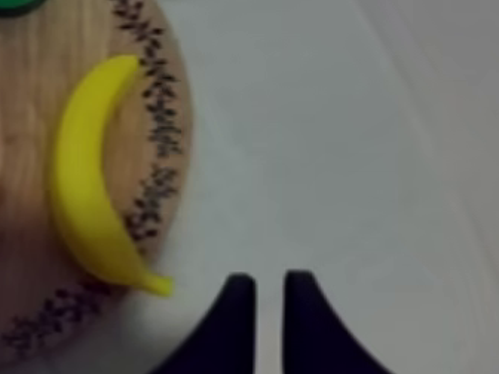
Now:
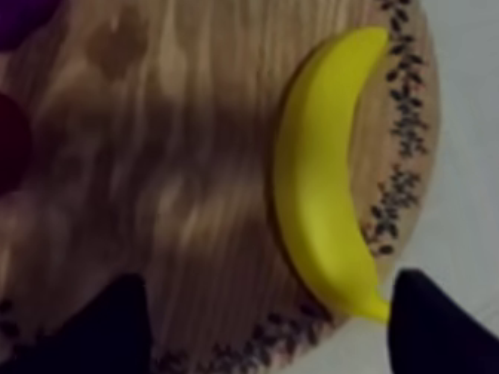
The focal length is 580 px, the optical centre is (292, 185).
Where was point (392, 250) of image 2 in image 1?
[157, 232]
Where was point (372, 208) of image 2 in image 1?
[135, 201]
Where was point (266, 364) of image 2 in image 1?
[59, 331]
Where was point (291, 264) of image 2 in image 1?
[71, 250]
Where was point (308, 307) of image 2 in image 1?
[89, 284]
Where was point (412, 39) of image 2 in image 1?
[164, 62]
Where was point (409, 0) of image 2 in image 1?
[162, 31]
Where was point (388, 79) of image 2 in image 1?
[144, 96]
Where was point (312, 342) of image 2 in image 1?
[95, 311]
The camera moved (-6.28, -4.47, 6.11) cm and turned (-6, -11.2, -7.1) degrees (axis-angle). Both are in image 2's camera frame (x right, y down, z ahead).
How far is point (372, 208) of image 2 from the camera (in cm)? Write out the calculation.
In image 1: (135, 201)
Lens distortion: too large to triangulate
Depth ~ 27.7 cm
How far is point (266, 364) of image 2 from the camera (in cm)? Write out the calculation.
In image 1: (59, 331)
Lens distortion: too large to triangulate
Depth ~ 24.8 cm
